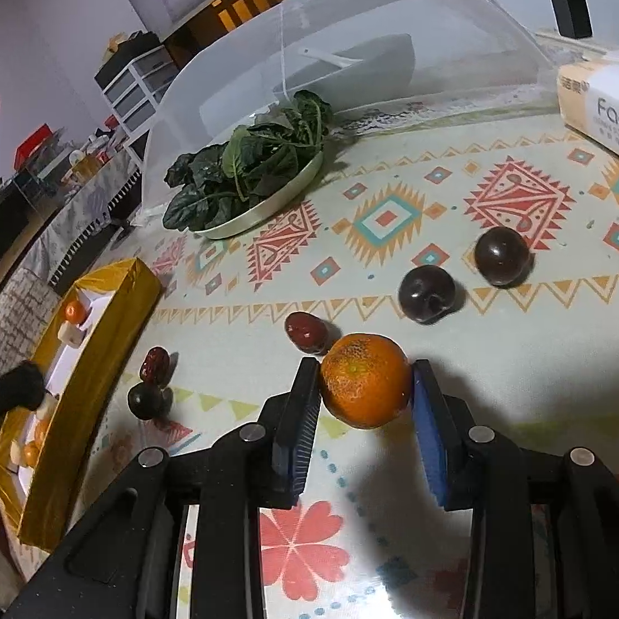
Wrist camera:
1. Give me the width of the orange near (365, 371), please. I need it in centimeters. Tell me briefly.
I'd put it at 3 cm.
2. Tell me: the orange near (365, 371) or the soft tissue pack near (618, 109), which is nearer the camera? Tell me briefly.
The orange is the nearer one.
